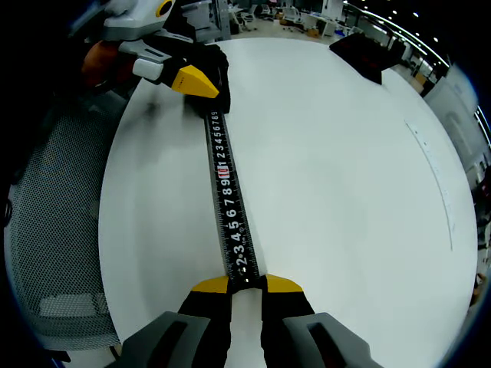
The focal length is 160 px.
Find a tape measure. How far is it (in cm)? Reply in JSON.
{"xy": [238, 248], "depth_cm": 11.4}
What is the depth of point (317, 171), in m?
0.158
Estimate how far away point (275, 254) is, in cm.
13.1
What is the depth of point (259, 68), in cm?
22.5
